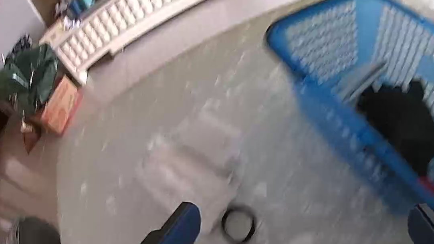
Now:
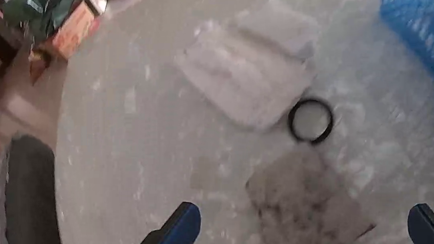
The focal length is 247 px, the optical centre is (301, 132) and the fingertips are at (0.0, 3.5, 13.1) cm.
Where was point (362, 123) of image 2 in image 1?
[282, 220]
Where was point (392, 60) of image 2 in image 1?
[309, 154]
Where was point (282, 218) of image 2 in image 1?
out of view
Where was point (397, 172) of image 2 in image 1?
out of view
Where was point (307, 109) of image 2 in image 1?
[234, 216]
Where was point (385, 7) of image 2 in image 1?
[300, 102]
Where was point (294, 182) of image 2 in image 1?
out of view
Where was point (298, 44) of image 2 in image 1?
[225, 157]
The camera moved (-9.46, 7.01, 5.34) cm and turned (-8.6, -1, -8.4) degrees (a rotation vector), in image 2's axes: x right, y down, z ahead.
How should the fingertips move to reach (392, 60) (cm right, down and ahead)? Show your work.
Same point in image 1: (309, 154)
Lens distortion: too large to triangulate
Depth by eye ≈ 27.3 cm
Right of the camera ≈ 10.9 cm
Down from the camera ≈ -8.6 cm
Offset = (right, down, depth) - fingertips = (10.9, -8.6, 27.3) - (0.0, 3.5, 13.1) = (10.9, -12.1, 14.2) cm
Between the fingers? no
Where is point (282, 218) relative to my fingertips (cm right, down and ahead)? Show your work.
Same point in image 1: out of view, so can't triangulate
Depth by eye ≈ 20.8 cm
Right of the camera ≈ -1.7 cm
Down from the camera ≈ 7.7 cm
Offset = (right, down, depth) - fingertips = (-1.7, 7.7, 20.8) - (0.0, 3.5, 13.1) = (-1.7, 4.2, 7.7) cm
Between the fingers? no
